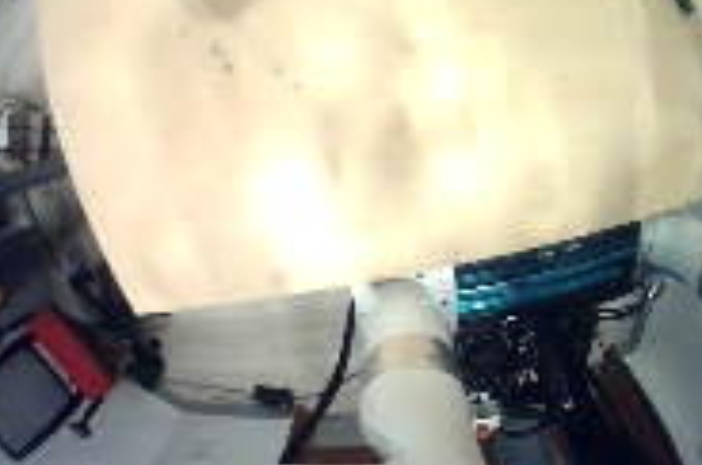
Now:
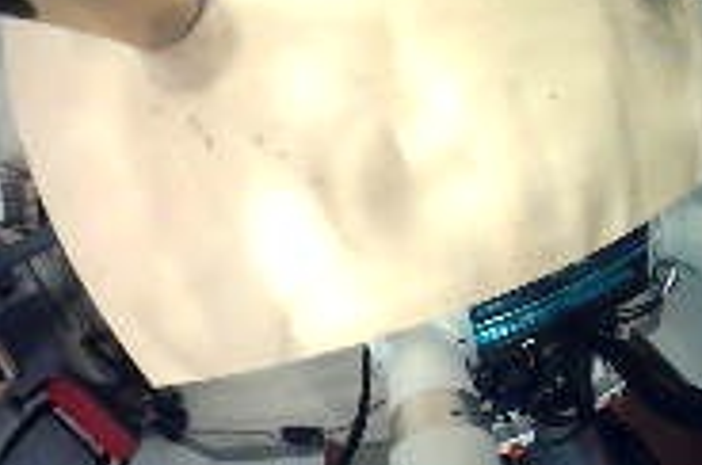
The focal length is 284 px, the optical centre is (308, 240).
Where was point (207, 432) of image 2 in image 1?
[181, 383]
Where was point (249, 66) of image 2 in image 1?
[281, 4]
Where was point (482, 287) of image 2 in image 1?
[475, 247]
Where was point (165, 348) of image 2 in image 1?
[156, 272]
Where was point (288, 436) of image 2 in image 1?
[259, 395]
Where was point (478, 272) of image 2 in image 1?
[473, 232]
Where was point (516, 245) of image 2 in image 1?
[513, 214]
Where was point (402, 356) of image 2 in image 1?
[386, 302]
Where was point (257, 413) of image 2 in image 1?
[231, 369]
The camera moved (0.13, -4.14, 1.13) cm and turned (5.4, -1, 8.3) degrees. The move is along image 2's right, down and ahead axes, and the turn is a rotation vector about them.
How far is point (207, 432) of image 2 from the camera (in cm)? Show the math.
Match in image 1: (181, 383)
Lens distortion: too large to triangulate
Estimated depth ≈ 152.8 cm
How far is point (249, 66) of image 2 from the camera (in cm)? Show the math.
Match in image 1: (281, 4)
Lens distortion: too large to triangulate
Estimated depth ≈ 24.3 cm
